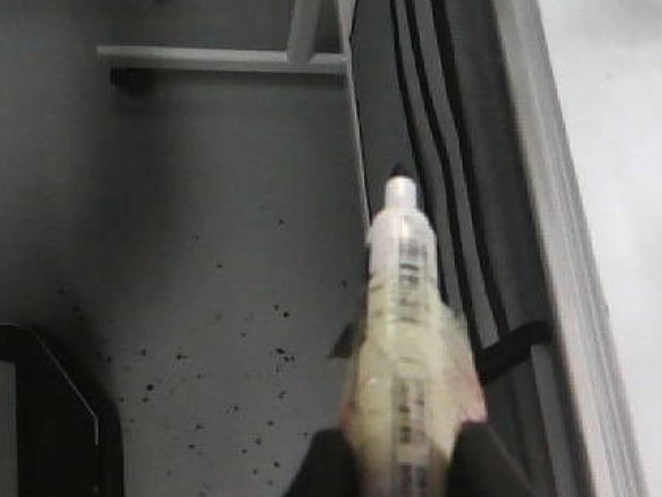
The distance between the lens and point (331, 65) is 1.191 m.
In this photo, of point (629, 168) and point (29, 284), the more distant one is point (29, 284).
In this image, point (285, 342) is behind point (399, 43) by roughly 0.520 m.
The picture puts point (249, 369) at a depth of 1.093 m.
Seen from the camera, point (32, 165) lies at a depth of 1.173 m.
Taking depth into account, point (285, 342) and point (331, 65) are 0.423 m apart.
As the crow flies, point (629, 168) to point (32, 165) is 1.041 m.
